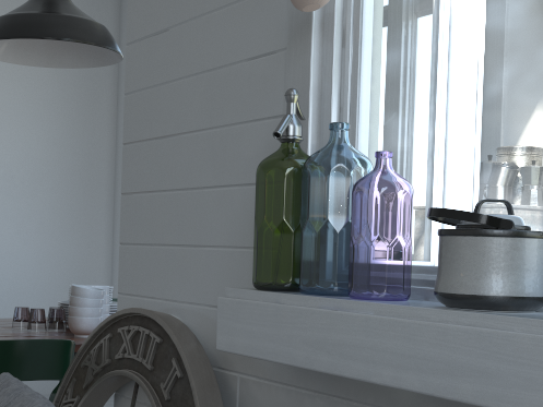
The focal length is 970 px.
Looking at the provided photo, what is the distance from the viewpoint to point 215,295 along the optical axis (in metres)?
2.38

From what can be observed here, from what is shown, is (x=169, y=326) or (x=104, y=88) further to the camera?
(x=104, y=88)

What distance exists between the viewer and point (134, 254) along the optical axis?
109 inches

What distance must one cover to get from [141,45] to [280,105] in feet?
2.51

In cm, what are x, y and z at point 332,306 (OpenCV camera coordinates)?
(11, 18, 173)

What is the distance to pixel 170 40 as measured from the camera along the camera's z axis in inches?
104

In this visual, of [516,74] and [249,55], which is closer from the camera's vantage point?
[516,74]

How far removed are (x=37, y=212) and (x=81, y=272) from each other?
66 centimetres

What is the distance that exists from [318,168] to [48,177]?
7.67 ft

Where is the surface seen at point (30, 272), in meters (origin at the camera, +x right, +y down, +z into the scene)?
(-2.05, 0.58, 8.09)

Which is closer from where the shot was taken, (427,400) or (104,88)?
(427,400)

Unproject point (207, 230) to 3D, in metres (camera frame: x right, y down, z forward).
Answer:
(-0.16, 0.07, 2.43)

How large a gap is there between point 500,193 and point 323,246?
6505mm

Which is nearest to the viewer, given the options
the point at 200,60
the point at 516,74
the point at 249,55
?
the point at 516,74

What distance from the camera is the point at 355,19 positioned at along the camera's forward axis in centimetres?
207

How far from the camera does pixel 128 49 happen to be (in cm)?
287

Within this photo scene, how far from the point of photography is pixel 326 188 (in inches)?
320

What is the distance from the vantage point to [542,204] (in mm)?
1644

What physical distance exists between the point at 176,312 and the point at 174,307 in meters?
0.02

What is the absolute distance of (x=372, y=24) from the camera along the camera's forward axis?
6.70 ft

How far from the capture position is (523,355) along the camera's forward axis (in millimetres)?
1354

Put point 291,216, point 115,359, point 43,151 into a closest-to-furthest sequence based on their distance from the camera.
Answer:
point 115,359 → point 291,216 → point 43,151

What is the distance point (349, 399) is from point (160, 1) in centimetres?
132
